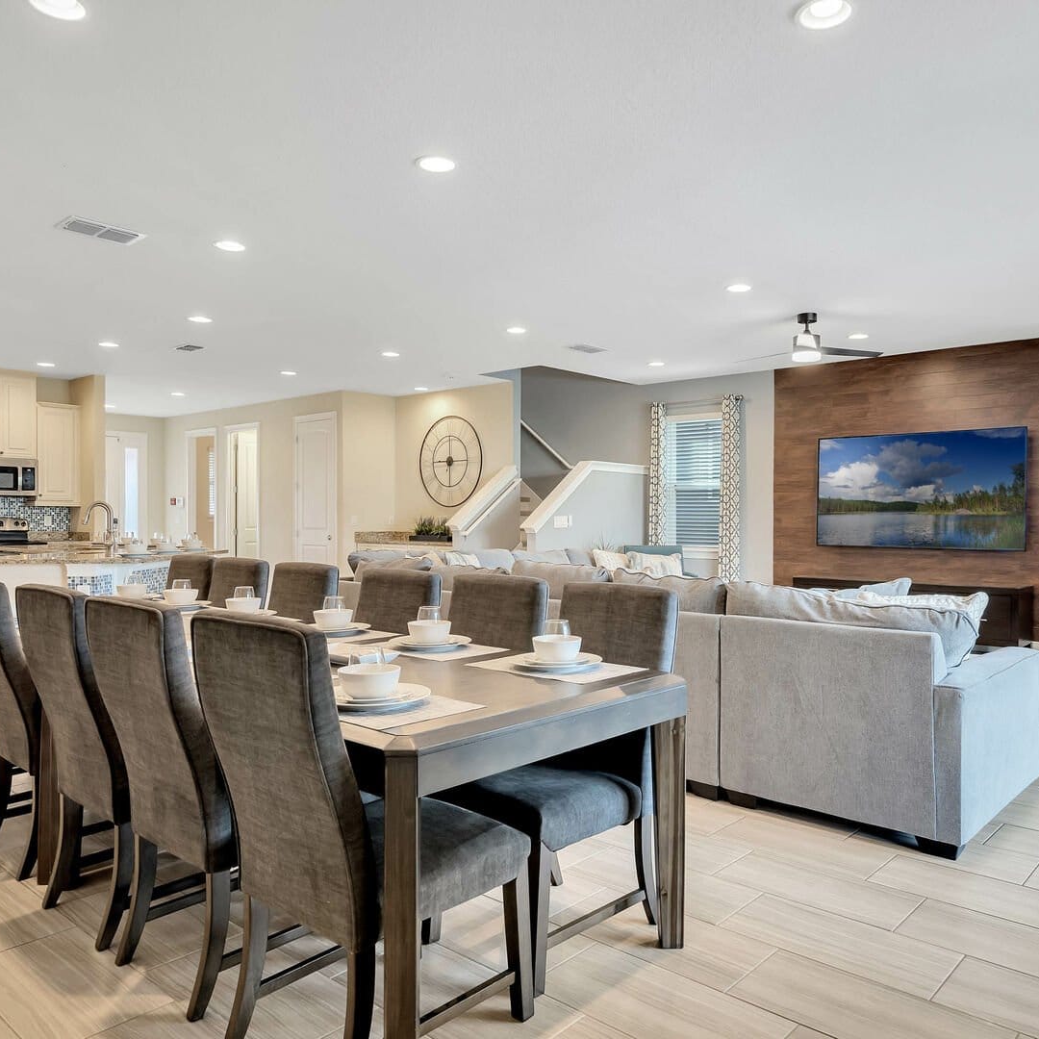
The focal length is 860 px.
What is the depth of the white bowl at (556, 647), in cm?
231.8
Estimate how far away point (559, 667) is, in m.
2.348
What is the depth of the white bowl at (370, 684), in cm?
186.6
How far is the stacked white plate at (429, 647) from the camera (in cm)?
268.9
